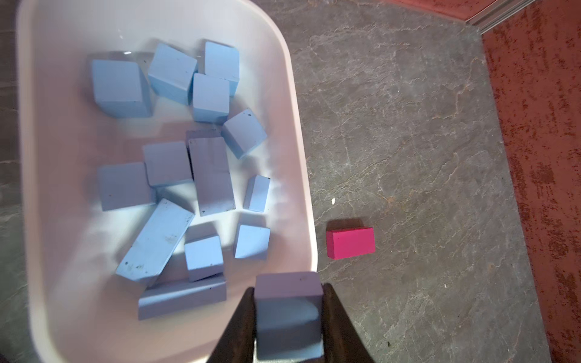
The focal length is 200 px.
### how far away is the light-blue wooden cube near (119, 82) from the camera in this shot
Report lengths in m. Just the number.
0.152

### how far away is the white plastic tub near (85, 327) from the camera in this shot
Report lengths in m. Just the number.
0.118

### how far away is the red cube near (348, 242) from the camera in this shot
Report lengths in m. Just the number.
0.237

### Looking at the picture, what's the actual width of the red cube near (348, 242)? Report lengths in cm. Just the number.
3.0

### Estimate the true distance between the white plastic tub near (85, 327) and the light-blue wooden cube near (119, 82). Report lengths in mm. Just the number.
152

